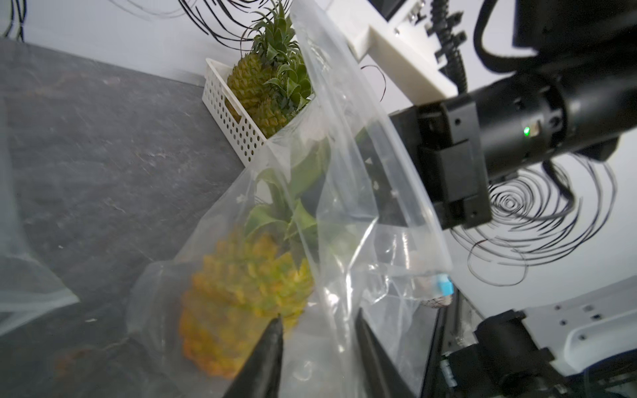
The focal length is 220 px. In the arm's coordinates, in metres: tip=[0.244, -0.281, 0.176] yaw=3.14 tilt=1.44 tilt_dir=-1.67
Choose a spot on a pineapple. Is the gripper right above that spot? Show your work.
Pineapple: at (273, 43)
Spot straight below the gripper: (316, 327)
Gap right in the image ≈ -0.105 m
Gap up in the image ≈ 0.435 m
Image right, in the arm's axes = (cos(yaw), sin(yaw)) = (cos(3.14), sin(3.14)) = (-1.000, 0.002)
Image up, in the arm's axes = (-sin(yaw), cos(yaw)) = (-0.002, -1.000)
Move = gap right · image right + gap up · image up = -0.105 · (-1.000, 0.002) + 0.435 · (-0.002, -1.000) = (0.104, -0.435) m
Goal = tip + move = (0.244, -0.281) + (0.104, -0.435) = (0.348, -0.716) m
Distance to move = √(0.104² + (-0.435)²) = 0.447 m
Lined up (within 0.02 m)? 0.447 ≥ 0.02, so no
